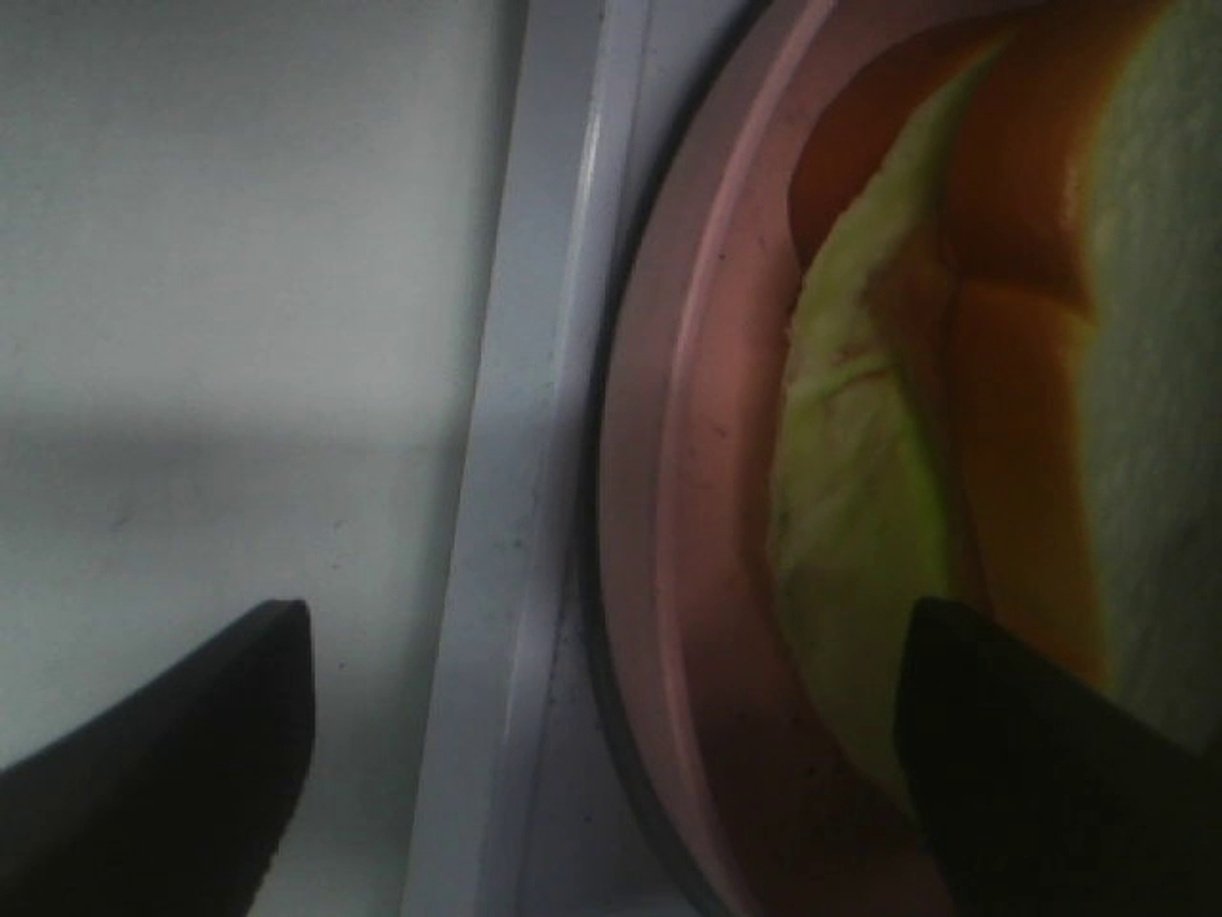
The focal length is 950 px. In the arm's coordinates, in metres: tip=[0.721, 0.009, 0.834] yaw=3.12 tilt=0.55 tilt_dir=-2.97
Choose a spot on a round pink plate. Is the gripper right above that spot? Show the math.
Round pink plate: pixel (787, 831)
Where the gripper would land: (380, 481)
Error right in the image ≈ 0.047 m
Error up in the image ≈ -0.053 m
Image right, in the arm's axes = (cos(yaw), sin(yaw)) = (cos(3.12), sin(3.12)) = (-1.000, 0.022)
Image up, in the arm's axes = (-sin(yaw), cos(yaw)) = (-0.022, -1.000)
Move = error right · image right + error up · image up = 0.047 · (-1.000, 0.022) + (-0.053) · (-0.022, -1.000) = (-0.046, 0.054) m
Target = tip + move = (0.721, 0.009) + (-0.046, 0.054) = (0.675, 0.063) m
Distance to move = √((-0.046)² + 0.054²) = 0.071 m
Lined up (within 0.02 m)? 0.071 ≥ 0.02, so no
